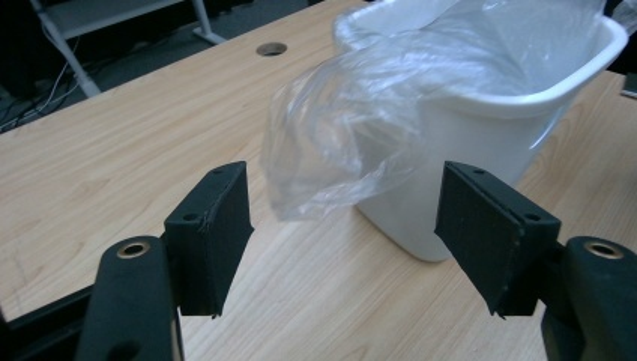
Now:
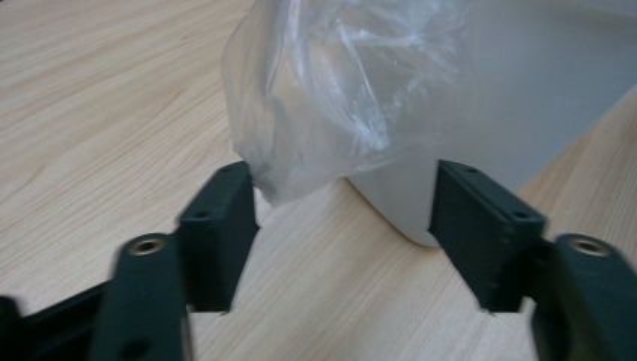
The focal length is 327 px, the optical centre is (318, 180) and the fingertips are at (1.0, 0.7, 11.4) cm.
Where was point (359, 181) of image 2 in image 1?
[370, 210]
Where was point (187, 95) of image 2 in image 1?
[248, 148]
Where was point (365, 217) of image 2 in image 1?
[377, 241]
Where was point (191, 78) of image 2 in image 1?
[250, 136]
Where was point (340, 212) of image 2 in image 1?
[356, 239]
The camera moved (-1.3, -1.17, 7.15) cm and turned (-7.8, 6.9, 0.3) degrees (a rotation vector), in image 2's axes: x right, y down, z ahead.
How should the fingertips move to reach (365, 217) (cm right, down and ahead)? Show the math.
Same point in image 1: (377, 241)
Lens distortion: small
Without the rotation = (377, 241) rotated by (7.8, -6.9, -0.3) degrees = (337, 195)
Shift in x = 337 - 365 = -28 px
Pixels from centre = 337 - 318 = 19 px
Depth = (focal length × move right - pixels from centre × move ahead) / shift = (327 × (-1.3) - 19 × 7.15) / (-28) = (-425.1 - 135.85) / (-28) = -560.95 / (-28) = 20.0 cm
Right of the camera = (x - centre x) × depth / focal length = (365 - 318) × 20.0 / 327 = 2.9 cm
Down from the camera = (y - centre y) × depth / focal length = (217 - 180) × 20.0 / 327 = 2.3 cm
From the fingertips = (right, down, depth) - fingertips = (2.9, 2.3, 20.0) - (1.0, 0.7, 11.4) = (1.9, 1.6, 8.6) cm
Between the fingers? no
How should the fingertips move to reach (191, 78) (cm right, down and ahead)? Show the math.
Same point in image 1: (250, 136)
Lens distortion: small
Without the rotation = (250, 136) rotated by (7.8, -6.9, -0.3) degrees = (205, 88)
Shift in x = 205 - 191 = 14 px
Pixels from centre = 205 - 318 = -113 px
Depth = (focal length × move right - pixels from centre × move ahead) / shift = (327 × (-1.3) - (-113) × 7.15) / 14 = (-425.1 - (-807.95)) / 14 = 382.85 / 14 = 27.3 cm
Right of the camera = (x - centre x) × depth / focal length = (191 - 318) × 27.3 / 327 = -10.6 cm
Down from the camera = (y - centre y) × depth / focal length = (78 - 180) × 27.3 / 327 = -8.5 cm
From the fingertips = (right, down, depth) - fingertips = (-10.6, -8.5, 27.3) - (1.0, 0.7, 11.4) = (-11.6, -9.2, 15.9) cm
Between the fingers? no
